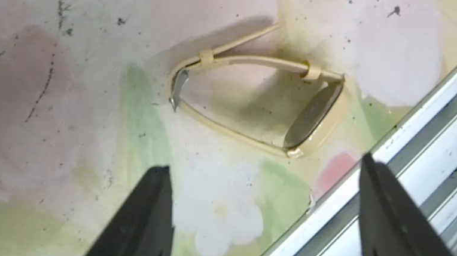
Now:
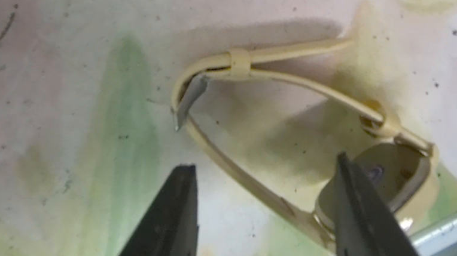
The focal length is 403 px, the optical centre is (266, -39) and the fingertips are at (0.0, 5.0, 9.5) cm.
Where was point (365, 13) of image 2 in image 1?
[285, 4]
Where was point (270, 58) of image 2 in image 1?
[225, 48]
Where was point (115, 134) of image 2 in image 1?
[136, 135]
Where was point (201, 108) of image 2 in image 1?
[190, 96]
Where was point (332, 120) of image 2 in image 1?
[284, 84]
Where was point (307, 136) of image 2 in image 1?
[269, 101]
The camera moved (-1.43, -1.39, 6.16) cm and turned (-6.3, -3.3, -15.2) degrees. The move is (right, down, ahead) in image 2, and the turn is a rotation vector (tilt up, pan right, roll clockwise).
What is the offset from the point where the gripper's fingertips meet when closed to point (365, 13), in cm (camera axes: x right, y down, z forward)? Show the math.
In image 1: (285, 4)
Lens distortion: small
Corrected for the turn = (285, 4) rotated by (6.3, 3.3, 15.2) degrees = (302, -33)
Shift in x = 302 - 365 = -63 px
Pixels from centre = 302 - 266 = 36 px
Depth = (focal length × move right - pixels from centre × move ahead) / shift = (403 × (-1.43) - 36 × 6.16) / (-63) = (-576.29 - 221.76) / (-63) = -798.05 / (-63) = 12.7 cm
Right of the camera = (x - centre x) × depth / focal length = (365 - 266) × 12.7 / 403 = 3.1 cm
Down from the camera = (y - centre y) × depth / focal length = (13 - (-39)) × 12.7 / 403 = 1.6 cm
From the fingertips = (right, down, depth) - fingertips = (3.1, 1.6, 12.7) - (0.0, 5.0, 9.5) = (3.1, -3.4, 3.2) cm
Would closing now pinch that exact spot? no
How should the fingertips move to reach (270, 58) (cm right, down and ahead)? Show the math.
In image 1: (225, 48)
Lens distortion: small
Corrected for the turn = (225, 48) rotated by (6.3, 3.3, 15.2) degrees = (233, -8)
Shift in y = -8 - 58 = -66 px
Pixels from centre = -8 - (-39) = 31 px
Depth = (focal length × move down - pixels from centre × move ahead) / shift = (403 × (-1.39) - 31 × 6.16) / (-66) = (-560.17 - 190.96) / (-66) = -751.13 / (-66) = 11.4 cm
Right of the camera = (x - centre x) × depth / focal length = (270 - 266) × 11.4 / 403 = 0.1 cm
Down from the camera = (y - centre y) × depth / focal length = (58 - (-39)) × 11.4 / 403 = 2.7 cm
From the fingertips = (right, down, depth) - fingertips = (0.1, 2.7, 11.4) - (0.0, 5.0, 9.5) = (0.1, -2.3, 1.9) cm
Would closing now pinch that exact spot? no
